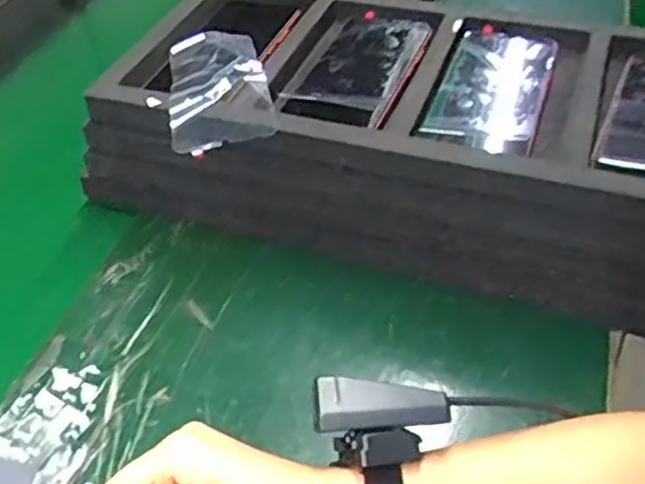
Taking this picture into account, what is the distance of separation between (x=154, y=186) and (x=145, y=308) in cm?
10.5

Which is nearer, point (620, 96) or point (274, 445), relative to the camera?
point (274, 445)

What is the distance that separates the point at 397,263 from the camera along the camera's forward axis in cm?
57.6

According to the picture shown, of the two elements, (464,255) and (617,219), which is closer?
(617,219)

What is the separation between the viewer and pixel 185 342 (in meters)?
0.537

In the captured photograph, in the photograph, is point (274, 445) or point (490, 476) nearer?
point (490, 476)

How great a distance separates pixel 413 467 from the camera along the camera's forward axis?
0.384m

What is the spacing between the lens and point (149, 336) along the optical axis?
1.760 feet

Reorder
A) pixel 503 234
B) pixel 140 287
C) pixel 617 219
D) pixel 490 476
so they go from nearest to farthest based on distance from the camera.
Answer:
pixel 490 476 → pixel 617 219 → pixel 503 234 → pixel 140 287

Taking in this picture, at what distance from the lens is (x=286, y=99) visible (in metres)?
0.535

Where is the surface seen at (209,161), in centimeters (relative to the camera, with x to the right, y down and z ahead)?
(-8.9, -6.3, 57.1)

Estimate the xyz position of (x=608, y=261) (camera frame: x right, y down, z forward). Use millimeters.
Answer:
(191, 13, 499)

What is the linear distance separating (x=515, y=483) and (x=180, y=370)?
0.246 meters

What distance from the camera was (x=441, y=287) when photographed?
580 millimetres

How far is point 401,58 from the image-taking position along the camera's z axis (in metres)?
0.595

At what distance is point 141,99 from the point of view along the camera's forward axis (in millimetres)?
554

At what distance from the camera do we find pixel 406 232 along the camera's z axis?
54.7 centimetres

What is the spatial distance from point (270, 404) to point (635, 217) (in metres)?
0.264

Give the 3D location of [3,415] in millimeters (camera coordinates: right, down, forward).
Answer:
(-217, 117, 490)

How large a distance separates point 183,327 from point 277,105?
0.587ft

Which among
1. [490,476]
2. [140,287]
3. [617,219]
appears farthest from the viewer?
[140,287]

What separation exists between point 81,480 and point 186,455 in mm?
135

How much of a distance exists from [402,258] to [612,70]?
22.7cm
